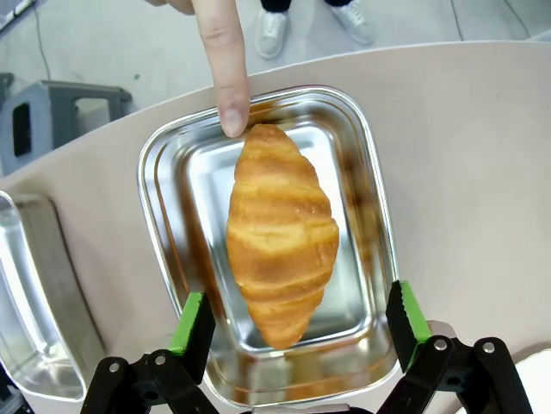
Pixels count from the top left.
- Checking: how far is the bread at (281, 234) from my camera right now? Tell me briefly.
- Estimated at 0.171 meters.
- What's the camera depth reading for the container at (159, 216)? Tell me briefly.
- About 0.174 meters from the camera.
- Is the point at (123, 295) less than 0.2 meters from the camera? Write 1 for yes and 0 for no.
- 0
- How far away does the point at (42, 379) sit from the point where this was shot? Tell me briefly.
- 0.219 meters.
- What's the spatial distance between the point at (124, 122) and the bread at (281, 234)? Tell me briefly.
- Somewhere around 0.151 meters.
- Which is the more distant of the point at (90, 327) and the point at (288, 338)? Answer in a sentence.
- The more distant is the point at (90, 327).
